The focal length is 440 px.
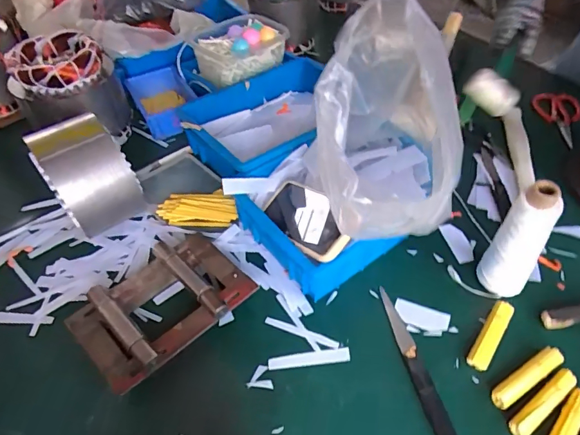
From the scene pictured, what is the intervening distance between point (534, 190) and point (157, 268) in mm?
470

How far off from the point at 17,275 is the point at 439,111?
1.957 ft

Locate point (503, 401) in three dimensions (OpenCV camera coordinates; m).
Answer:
(0.238, 0.205, 0.464)

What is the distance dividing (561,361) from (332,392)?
270 millimetres

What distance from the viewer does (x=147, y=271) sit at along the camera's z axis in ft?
1.92

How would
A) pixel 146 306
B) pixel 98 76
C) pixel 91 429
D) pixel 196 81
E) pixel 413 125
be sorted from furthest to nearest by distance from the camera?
pixel 196 81
pixel 98 76
pixel 413 125
pixel 146 306
pixel 91 429

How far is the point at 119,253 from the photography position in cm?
64.7

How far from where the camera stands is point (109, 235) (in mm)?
668

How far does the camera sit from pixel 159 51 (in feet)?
2.72

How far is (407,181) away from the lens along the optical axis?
60.9 centimetres

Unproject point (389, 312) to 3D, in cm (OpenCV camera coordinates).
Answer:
(12.9, 12.4, 55.5)

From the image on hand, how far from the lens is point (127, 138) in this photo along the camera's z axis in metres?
0.82

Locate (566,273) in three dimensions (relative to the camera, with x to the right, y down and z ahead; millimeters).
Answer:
(389, 79, 588)

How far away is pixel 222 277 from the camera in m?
0.58

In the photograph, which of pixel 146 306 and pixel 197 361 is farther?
pixel 146 306

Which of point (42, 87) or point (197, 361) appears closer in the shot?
point (197, 361)

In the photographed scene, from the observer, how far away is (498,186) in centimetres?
70.0

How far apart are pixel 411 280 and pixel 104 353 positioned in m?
0.40

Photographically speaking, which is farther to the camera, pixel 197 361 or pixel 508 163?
pixel 508 163

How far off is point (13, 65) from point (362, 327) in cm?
63.1

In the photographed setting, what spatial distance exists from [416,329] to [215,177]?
415mm

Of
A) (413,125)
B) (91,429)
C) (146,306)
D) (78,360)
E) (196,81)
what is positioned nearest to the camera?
(91,429)

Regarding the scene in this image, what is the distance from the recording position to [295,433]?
0.47m
